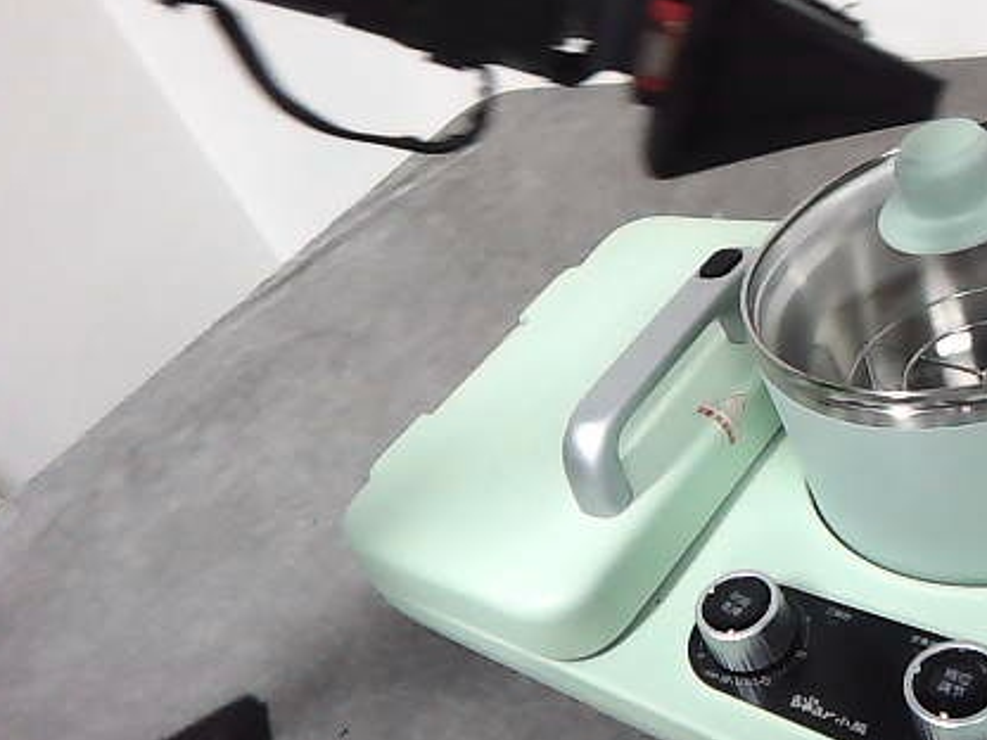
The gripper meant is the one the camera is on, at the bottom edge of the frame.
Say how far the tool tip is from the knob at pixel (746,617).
approx 10 in
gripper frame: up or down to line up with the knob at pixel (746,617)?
down
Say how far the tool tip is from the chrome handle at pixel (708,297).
approx 13 in
